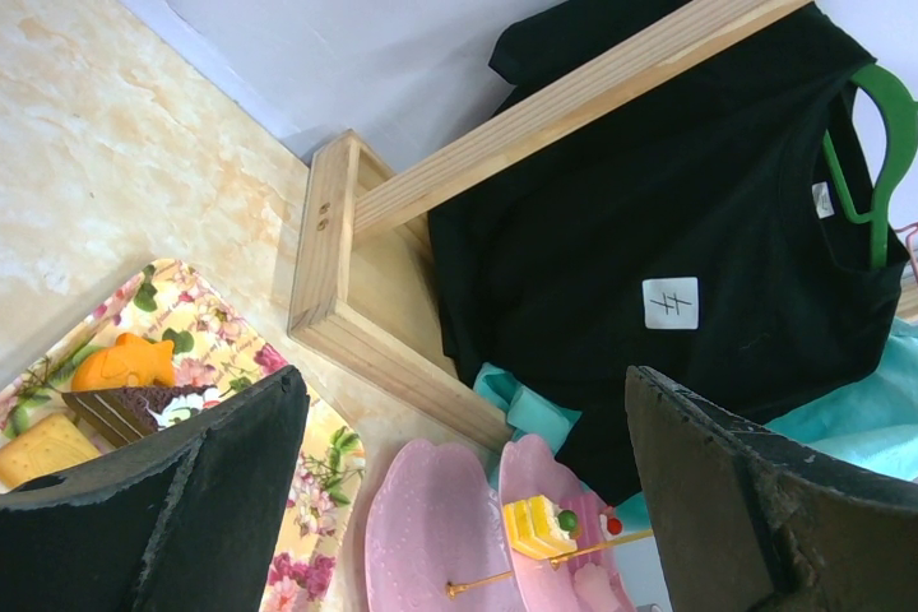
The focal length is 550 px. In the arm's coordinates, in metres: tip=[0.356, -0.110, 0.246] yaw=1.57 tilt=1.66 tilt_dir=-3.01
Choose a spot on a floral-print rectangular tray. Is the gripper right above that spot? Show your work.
Floral-print rectangular tray: pixel (167, 306)
Spot straight below the gripper: (26, 581)
Error right in the image: about -0.013 m (as if seen from straight overhead; perspective puts the point's pixel right of the landing spot)
Error up in the image: about 0.163 m
Image right, in the arm's axes = (cos(yaw), sin(yaw)) = (cos(1.57), sin(1.57)) = (0.001, 1.000)
Image up, in the arm's axes = (-sin(yaw), cos(yaw)) = (-1.000, 0.001)
Move = error right * image right + error up * image up = -0.013 * (0.001, 1.000) + 0.163 * (-1.000, 0.001) = (-0.163, -0.013) m
Goal = tip + move = (0.356, -0.110) + (-0.163, -0.013) = (0.193, -0.123) m
Length of the move = sqrt((-0.163)^2 + (-0.013)^2) = 0.164 m
Lined up (within 0.02 m)? 0.164 >= 0.02, so no
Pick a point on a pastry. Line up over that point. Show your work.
Pastry: pixel (51, 446)
Spot straight below the gripper: (26, 581)
Error right in the image: about -0.025 m (as if seen from straight overhead; perspective puts the point's pixel right of the landing spot)
Error up in the image: about 0.048 m
Image right, in the arm's axes = (cos(yaw), sin(yaw)) = (cos(1.57), sin(1.57)) = (0.001, 1.000)
Image up, in the arm's axes = (-sin(yaw), cos(yaw)) = (-1.000, 0.001)
Move = error right * image right + error up * image up = -0.025 * (0.001, 1.000) + 0.048 * (-1.000, 0.001) = (-0.048, -0.025) m
Goal = tip + move = (0.356, -0.110) + (-0.048, -0.025) = (0.308, -0.135) m
Length of the move = sqrt((-0.048)^2 + (-0.025)^2) = 0.054 m
Lined up before moving (within 0.02 m)? 0.054 >= 0.02, so no
